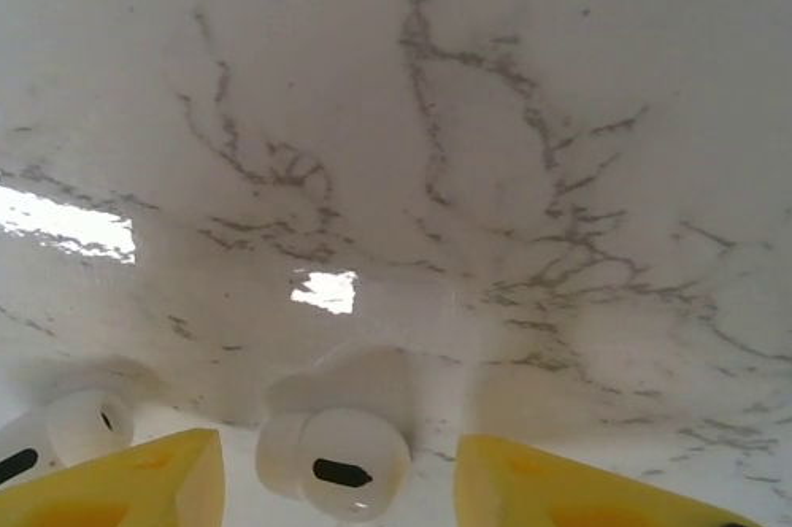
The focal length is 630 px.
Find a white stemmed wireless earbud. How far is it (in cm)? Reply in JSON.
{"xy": [342, 461], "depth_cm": 8.8}
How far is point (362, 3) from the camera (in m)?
0.067
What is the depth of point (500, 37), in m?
0.068
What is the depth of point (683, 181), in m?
0.075
